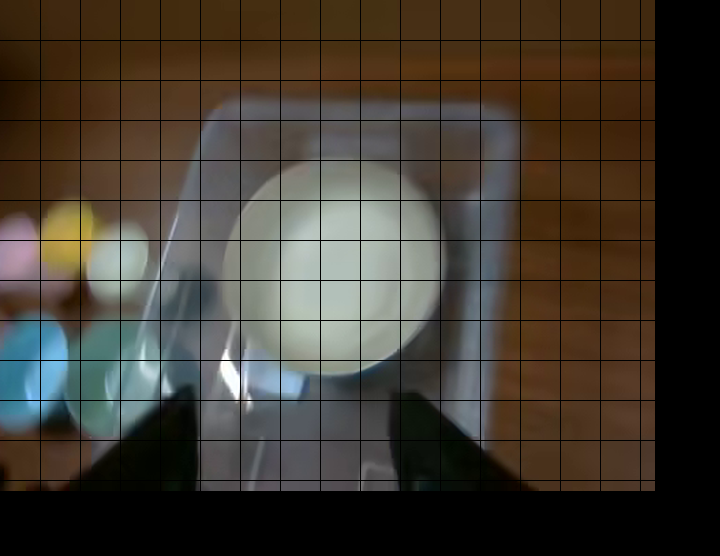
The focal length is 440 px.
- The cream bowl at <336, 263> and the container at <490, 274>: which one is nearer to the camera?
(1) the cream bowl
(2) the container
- 2
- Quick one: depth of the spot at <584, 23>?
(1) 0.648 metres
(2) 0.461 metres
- 2
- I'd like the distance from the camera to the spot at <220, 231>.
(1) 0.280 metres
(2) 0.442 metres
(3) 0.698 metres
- 2
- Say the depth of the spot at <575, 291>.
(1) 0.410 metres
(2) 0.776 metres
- 1
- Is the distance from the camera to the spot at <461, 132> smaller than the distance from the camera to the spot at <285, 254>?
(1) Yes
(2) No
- 1
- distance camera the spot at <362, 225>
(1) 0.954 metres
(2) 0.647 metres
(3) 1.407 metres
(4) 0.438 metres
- 4
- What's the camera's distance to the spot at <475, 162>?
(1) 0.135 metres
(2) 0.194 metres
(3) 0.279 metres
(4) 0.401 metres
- 4
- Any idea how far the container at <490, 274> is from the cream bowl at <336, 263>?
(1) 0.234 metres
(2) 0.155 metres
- 2
